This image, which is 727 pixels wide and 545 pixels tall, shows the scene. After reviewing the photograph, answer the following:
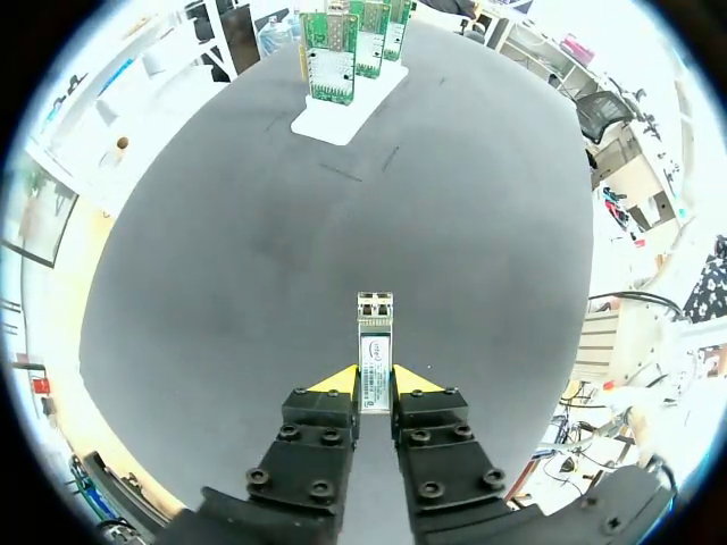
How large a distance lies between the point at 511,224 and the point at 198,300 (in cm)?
35.1

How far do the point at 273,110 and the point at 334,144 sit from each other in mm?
122

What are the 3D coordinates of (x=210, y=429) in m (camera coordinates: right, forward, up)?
(-0.164, 0.160, -0.152)

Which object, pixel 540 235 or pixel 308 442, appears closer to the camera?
pixel 308 442

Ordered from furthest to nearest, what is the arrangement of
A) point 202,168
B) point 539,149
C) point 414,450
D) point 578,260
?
point 539,149 → point 578,260 → point 202,168 → point 414,450

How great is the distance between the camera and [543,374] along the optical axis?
0.677ft

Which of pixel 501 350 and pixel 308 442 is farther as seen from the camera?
pixel 501 350

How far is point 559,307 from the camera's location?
227mm

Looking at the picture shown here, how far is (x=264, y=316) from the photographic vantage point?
196 millimetres

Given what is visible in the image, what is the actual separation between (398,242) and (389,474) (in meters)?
0.226

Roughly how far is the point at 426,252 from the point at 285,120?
0.804ft

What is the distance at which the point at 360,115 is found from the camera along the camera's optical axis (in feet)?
0.837

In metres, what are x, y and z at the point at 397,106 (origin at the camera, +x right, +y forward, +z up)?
(0.031, 0.268, 0.236)

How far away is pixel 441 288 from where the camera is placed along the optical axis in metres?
0.217

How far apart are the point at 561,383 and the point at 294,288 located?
32.4 cm

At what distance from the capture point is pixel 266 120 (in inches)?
9.62

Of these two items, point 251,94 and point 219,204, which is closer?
point 219,204

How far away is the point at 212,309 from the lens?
19.1 cm

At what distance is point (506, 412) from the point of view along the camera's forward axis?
193 mm

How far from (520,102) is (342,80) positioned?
1.267ft

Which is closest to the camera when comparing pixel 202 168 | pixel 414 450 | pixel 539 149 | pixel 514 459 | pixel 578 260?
pixel 414 450

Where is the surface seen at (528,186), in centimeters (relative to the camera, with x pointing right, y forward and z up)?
(21.1, 26.1, 12.4)

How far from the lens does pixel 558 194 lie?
0.879 ft
